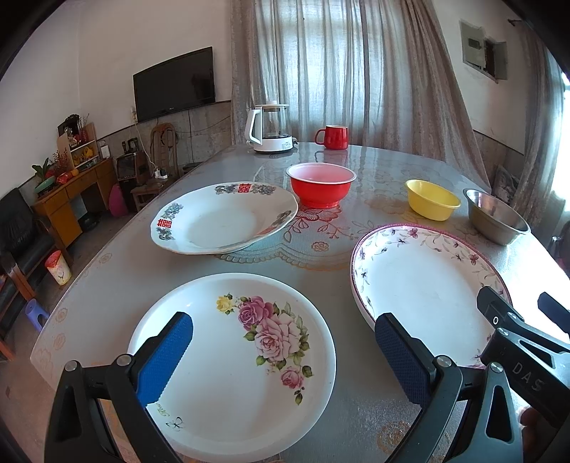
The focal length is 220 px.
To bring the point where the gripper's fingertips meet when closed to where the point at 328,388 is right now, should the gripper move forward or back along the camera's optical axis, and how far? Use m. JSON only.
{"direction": "back", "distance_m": 0.022}

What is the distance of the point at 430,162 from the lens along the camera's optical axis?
2.209 ft

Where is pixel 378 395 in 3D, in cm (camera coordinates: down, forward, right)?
(10.7, 12.2, 6.9)

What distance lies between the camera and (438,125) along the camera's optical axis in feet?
4.074

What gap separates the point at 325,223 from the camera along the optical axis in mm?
307

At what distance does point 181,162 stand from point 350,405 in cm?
244.9

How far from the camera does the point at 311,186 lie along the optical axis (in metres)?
0.303

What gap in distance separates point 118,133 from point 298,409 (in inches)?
118.91

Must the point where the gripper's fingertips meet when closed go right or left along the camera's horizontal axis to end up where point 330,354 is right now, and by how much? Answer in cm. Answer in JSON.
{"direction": "right", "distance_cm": 3.1}

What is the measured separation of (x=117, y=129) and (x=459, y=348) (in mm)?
3128

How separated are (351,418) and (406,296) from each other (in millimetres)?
128

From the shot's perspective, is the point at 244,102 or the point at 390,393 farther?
the point at 244,102

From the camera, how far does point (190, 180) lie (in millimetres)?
494

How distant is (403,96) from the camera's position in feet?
4.163

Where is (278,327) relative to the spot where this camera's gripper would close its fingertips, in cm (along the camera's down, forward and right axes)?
(2.8, 3.6, -0.3)

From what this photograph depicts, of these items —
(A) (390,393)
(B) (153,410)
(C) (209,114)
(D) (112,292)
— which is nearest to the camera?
(B) (153,410)

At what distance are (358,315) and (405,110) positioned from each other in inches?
75.21

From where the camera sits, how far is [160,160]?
1.957 metres

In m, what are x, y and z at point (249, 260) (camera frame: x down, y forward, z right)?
(0.013, 0.247, -0.038)

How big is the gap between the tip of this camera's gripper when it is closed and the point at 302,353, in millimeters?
46

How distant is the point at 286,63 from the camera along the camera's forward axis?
1323 millimetres

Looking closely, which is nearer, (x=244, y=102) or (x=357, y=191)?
(x=357, y=191)

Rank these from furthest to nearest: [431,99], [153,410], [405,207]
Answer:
[431,99]
[405,207]
[153,410]

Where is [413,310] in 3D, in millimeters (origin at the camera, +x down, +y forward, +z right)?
(58, 174, 123)

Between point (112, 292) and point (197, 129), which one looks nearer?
point (112, 292)

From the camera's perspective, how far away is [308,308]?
157 mm

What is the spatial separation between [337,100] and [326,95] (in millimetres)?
94
